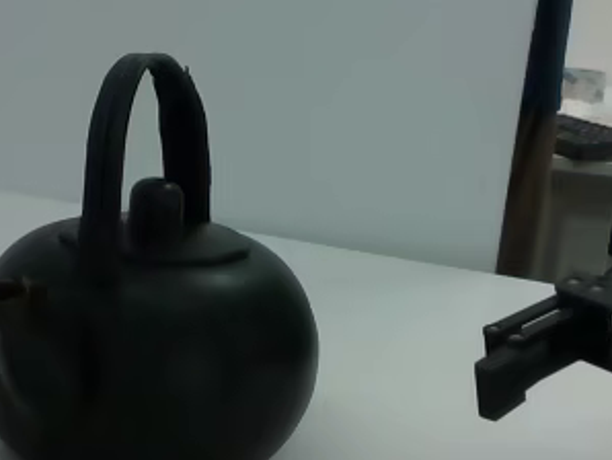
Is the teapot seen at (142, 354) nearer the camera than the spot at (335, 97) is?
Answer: yes
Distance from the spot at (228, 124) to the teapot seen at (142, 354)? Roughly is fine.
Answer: roughly 0.47 meters
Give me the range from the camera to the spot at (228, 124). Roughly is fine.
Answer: roughly 0.88 meters
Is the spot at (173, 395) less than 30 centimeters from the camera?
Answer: no
